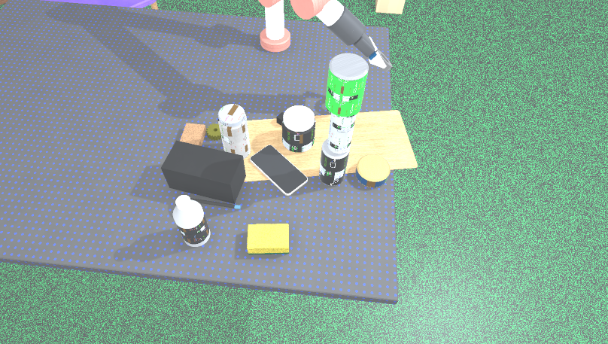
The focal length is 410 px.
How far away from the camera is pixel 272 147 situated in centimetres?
110.9

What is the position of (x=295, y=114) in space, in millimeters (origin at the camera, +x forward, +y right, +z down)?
(1058, -22, -148)

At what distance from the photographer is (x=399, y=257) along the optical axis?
1669 mm

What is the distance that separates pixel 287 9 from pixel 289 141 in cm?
179.2

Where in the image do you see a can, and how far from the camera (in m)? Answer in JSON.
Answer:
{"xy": [332, 165], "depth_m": 0.980}

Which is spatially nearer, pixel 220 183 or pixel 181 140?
pixel 220 183

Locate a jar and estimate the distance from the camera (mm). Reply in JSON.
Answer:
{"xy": [298, 129], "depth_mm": 1033}

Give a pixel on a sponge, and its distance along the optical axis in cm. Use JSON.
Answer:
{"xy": [268, 238], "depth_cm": 92.8}

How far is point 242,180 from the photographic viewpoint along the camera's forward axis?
3.413 ft

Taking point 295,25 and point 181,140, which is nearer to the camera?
point 181,140

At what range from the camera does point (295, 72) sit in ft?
4.24

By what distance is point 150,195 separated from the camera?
1.02 meters

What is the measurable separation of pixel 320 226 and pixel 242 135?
11.55 inches

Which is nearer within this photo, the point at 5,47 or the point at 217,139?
the point at 217,139

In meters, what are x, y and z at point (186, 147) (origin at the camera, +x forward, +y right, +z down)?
(1.000, -0.285, -0.058)

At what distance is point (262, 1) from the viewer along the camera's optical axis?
4.004 ft

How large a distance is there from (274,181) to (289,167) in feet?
0.19

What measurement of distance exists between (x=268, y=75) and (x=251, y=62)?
0.08m

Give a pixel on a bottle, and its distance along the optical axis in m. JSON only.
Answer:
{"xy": [191, 221], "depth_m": 0.862}

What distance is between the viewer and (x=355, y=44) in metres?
1.01

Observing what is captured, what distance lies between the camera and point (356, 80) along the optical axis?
0.76m
